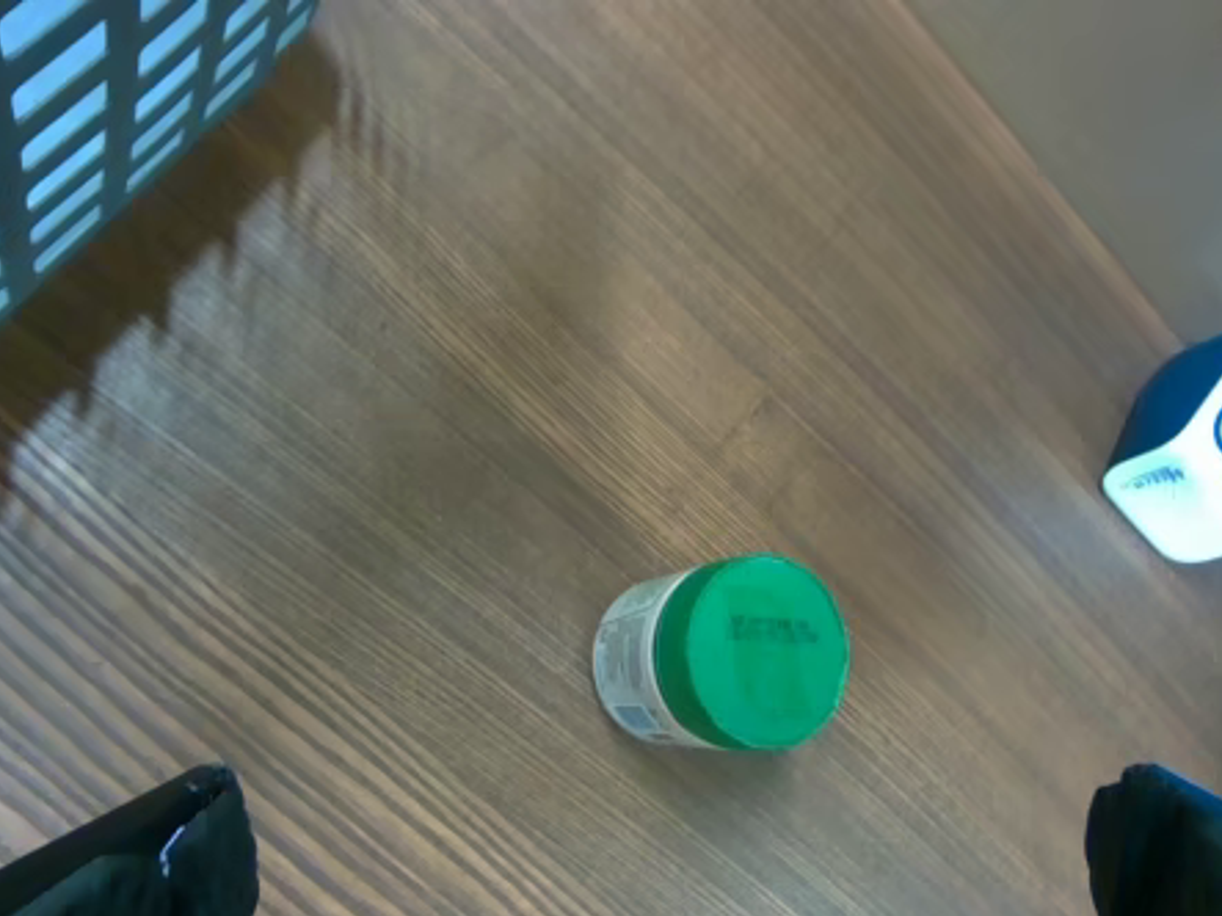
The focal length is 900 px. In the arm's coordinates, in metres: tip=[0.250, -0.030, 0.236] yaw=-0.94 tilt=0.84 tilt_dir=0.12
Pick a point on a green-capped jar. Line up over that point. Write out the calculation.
Green-capped jar: at (724, 638)
Where the gripper would land: (336, 753)
Offset right in the image ≈ 0.106 m
Offset up in the image ≈ 0.038 m
Image right, in the arm's axes = (cos(yaw), sin(yaw)) = (cos(-0.94), sin(-0.94)) = (0.590, -0.808)
Image up, in the arm's axes = (-sin(yaw), cos(yaw)) = (0.808, 0.590)
Move = offset right × image right + offset up × image up = 0.106 × (0.590, -0.808) + 0.038 × (0.808, 0.590) = (0.093, -0.063) m
New position = tip + move = (0.250, -0.030) + (0.093, -0.063) = (0.343, -0.093) m
Distance to move = √(0.093² + (-0.063)²) = 0.112 m
Already lined up (within 0.02 m)? 0.112 ≥ 0.02, so no
